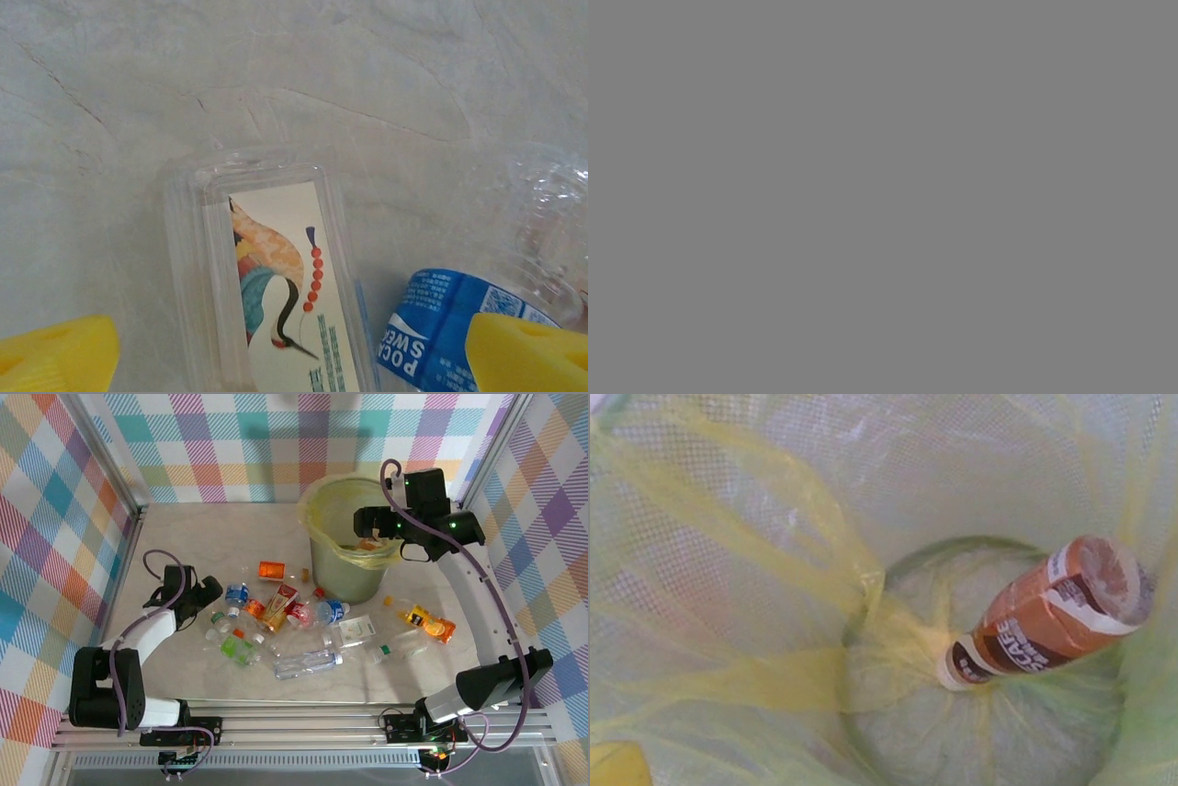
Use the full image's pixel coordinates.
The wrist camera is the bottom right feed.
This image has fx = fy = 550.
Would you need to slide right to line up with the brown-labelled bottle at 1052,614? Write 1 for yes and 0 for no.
1
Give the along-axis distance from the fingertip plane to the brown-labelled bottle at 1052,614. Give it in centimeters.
roughly 18.6 cm
